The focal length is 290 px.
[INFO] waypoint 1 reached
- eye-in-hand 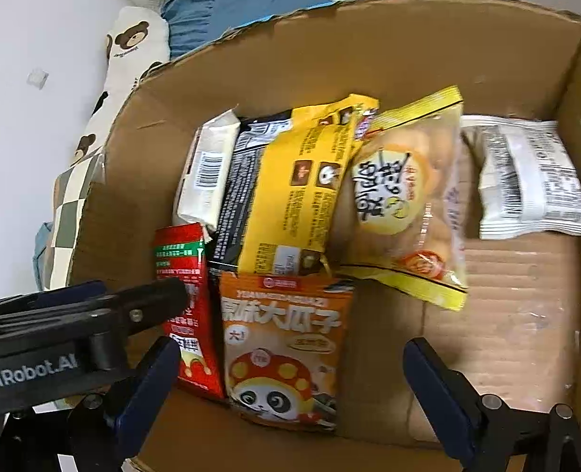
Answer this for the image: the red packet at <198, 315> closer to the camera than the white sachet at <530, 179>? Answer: no
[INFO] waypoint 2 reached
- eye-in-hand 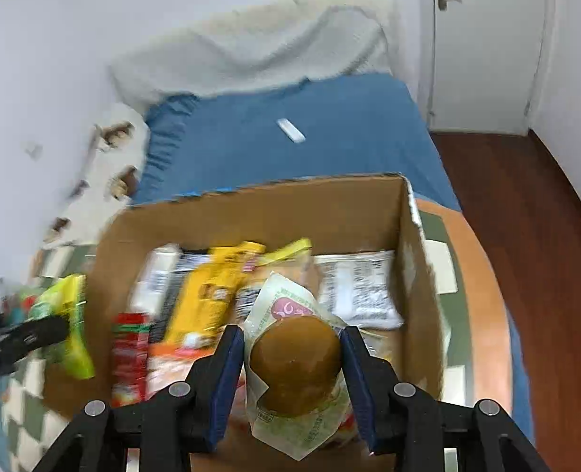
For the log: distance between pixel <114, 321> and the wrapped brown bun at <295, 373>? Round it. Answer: 12 inches
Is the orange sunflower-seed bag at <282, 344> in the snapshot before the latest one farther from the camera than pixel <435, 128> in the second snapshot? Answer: no
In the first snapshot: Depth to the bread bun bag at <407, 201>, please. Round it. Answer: 6 inches
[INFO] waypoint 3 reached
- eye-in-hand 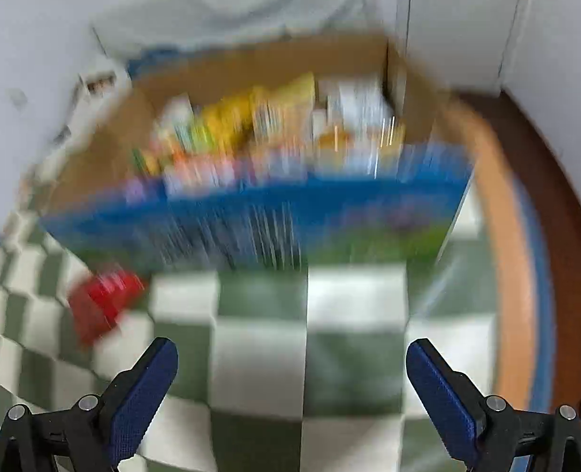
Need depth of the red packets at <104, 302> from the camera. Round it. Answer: 11 inches
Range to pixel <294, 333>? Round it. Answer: 9 inches
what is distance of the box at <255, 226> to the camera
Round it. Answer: 8 inches
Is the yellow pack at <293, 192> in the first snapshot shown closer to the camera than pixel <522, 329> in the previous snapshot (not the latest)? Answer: yes
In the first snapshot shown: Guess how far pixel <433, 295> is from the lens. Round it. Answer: 5 inches
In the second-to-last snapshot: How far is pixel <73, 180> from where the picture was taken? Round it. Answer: 42 inches
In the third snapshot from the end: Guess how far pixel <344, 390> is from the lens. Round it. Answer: 6 inches
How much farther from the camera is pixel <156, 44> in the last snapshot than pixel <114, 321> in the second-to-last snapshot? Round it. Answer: 38 inches
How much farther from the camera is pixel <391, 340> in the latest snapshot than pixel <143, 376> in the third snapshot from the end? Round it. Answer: 5 inches
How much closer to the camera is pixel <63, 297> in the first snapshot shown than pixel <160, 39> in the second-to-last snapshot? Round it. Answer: 41 inches
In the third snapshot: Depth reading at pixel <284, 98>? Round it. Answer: 13 inches
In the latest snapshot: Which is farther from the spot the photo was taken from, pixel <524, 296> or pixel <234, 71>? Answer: pixel <234, 71>
